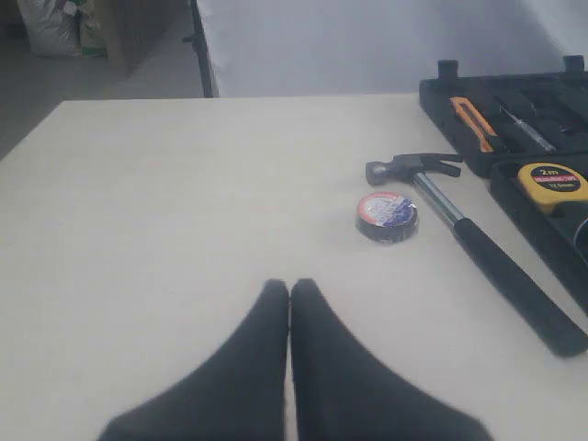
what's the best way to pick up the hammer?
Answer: grip it firmly by the dark handle
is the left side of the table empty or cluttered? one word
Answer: empty
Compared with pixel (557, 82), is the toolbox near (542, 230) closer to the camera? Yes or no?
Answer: Yes
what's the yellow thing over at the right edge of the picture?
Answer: it's a tape measure.
